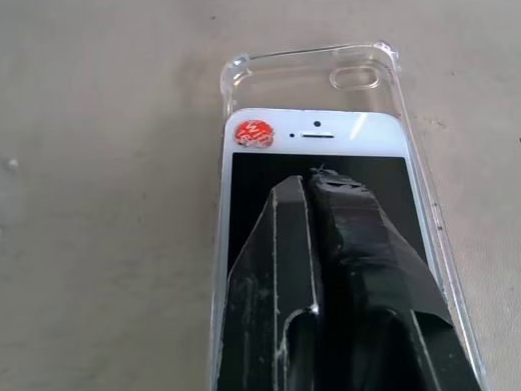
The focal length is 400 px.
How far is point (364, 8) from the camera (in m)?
0.160
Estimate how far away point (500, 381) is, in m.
0.099
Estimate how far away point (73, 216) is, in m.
0.122
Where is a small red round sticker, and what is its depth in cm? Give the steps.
Pixel: (250, 131)
Edges: (235, 133), (272, 133)
Size in the image = 272 - 235 = 37 px
Physical size ~ 1.2 cm
Distance from the camera = focal length * physical size / size in the image = 400 * 1.2 / 37 = 13.0 cm
